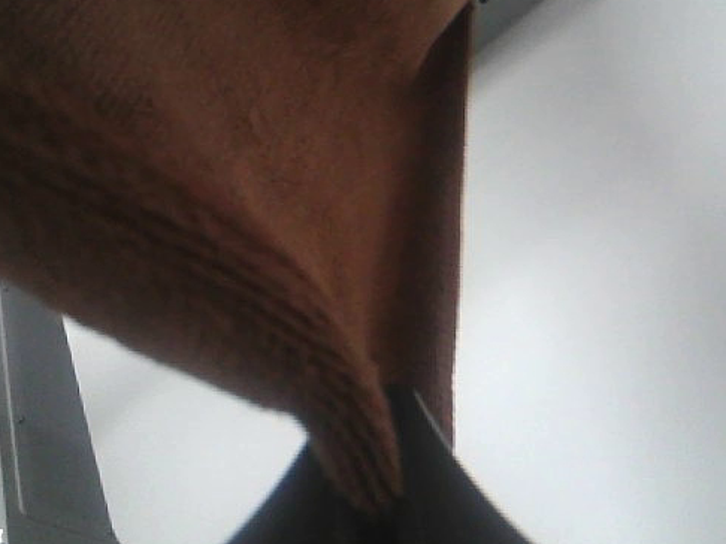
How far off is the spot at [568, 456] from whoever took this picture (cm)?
31.3 centimeters.
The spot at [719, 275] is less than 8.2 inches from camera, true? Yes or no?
No.
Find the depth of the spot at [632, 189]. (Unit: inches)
14.3 inches.
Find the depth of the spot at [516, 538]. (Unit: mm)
78 millimeters.
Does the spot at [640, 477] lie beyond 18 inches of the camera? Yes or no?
No.
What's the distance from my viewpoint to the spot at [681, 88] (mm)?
380 millimeters.
